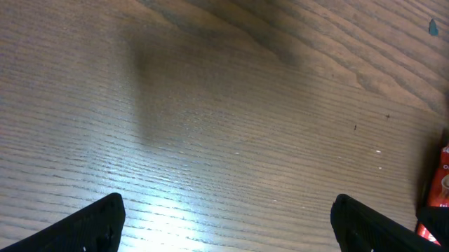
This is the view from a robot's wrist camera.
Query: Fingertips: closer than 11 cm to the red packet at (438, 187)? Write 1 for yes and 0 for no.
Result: 0
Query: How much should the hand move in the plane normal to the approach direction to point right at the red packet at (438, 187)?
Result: 22.4 cm to the right / 9.1 cm down
